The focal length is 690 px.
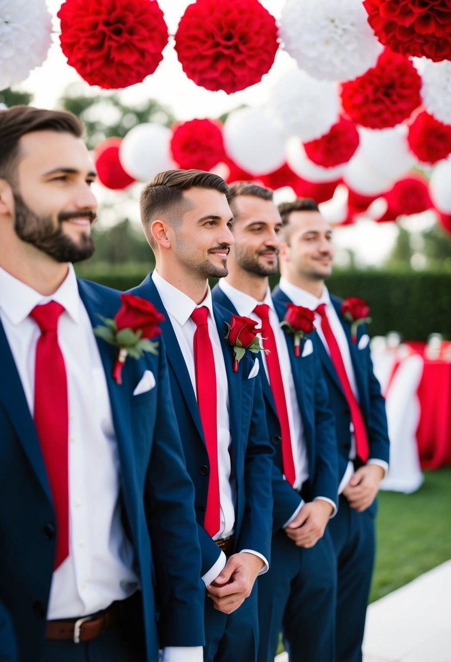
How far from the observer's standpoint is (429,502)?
6.72 metres

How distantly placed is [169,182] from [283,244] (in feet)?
4.41

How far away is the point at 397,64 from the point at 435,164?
0.97 metres

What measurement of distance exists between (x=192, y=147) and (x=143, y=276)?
43.7 feet

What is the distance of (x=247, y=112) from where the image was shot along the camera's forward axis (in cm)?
524

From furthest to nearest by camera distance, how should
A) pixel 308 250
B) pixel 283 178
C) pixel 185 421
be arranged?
1. pixel 283 178
2. pixel 308 250
3. pixel 185 421

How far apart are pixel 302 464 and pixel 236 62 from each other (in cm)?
178

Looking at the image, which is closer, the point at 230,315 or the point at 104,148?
the point at 230,315

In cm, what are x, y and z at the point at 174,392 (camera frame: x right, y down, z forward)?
(-17, 21, 230)

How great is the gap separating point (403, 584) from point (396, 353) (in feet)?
12.3

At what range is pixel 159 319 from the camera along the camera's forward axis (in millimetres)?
1930

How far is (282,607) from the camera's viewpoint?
9.49 feet

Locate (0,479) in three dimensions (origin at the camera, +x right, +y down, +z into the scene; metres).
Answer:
(-0.53, 0.35, 1.64)

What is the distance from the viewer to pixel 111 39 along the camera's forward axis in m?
2.74

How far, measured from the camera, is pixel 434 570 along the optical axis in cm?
498

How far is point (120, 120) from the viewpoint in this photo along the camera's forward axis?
37062mm

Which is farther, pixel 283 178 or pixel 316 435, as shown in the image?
pixel 283 178

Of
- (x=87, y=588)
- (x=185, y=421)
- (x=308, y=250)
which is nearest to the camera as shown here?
(x=87, y=588)

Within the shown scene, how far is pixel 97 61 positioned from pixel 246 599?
2.13 meters

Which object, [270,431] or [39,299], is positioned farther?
[270,431]

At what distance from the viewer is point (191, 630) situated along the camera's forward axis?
1.91 metres

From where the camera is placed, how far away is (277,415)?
2.90 metres

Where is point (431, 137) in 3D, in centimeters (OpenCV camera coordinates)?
(122, -115, 410)
